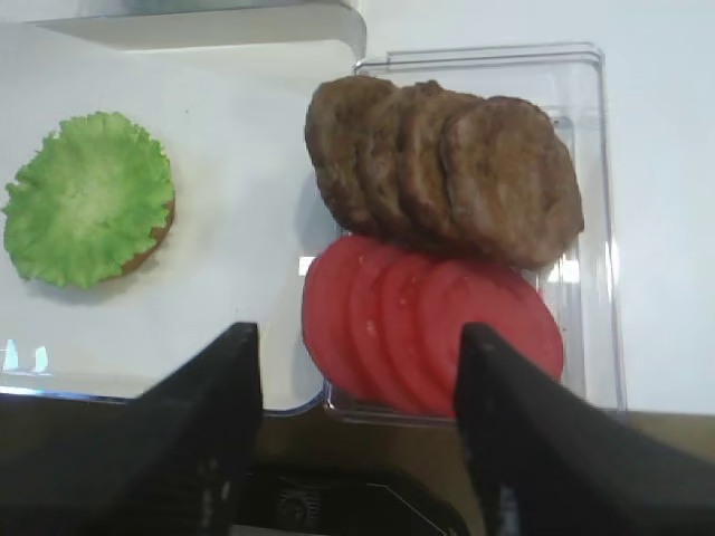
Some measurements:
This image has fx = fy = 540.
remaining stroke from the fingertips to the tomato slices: 4.5 inches
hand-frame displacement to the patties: Right by 1.8 inches, up by 0.3 inches, forward by 5.9 inches
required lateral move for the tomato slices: Right
